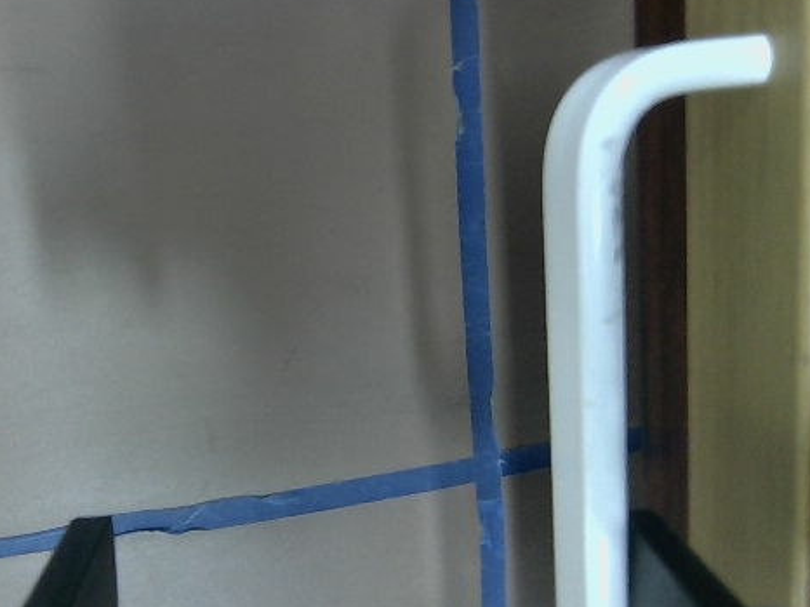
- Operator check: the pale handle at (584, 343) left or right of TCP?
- Right, no doubt.
